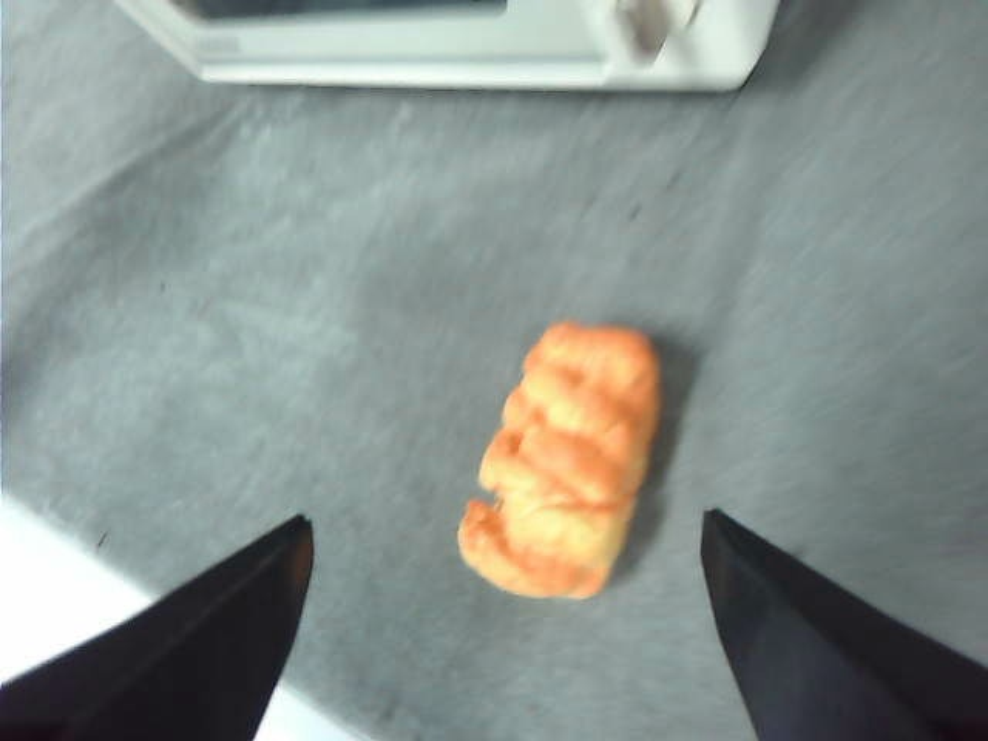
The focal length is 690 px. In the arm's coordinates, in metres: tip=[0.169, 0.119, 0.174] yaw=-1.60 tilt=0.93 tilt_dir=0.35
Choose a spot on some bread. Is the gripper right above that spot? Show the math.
Bread: at (567, 457)
Where the gripper would land: (699, 631)
Error right in the picture ≈ -0.033 m
Error up in the picture ≈ 0.056 m
Picture right, in the arm's axes = (cos(yaw), sin(yaw)) = (cos(-1.60), sin(-1.60)) = (-0.029, -1.000)
Picture up, in the arm's axes = (-sin(yaw), cos(yaw)) = (1.000, -0.029)
Move = error right × picture right + error up × picture up = -0.033 × (-0.029, -1.000) + 0.056 × (1.000, -0.029) = (0.057, 0.031) m
Target = tip + move = (0.169, 0.119) + (0.057, 0.031) = (0.226, 0.150) m
Length of the move = √(0.057² + 0.031²) = 0.065 m
Lined up (within 0.02 m)? 0.065 ≥ 0.02, so no
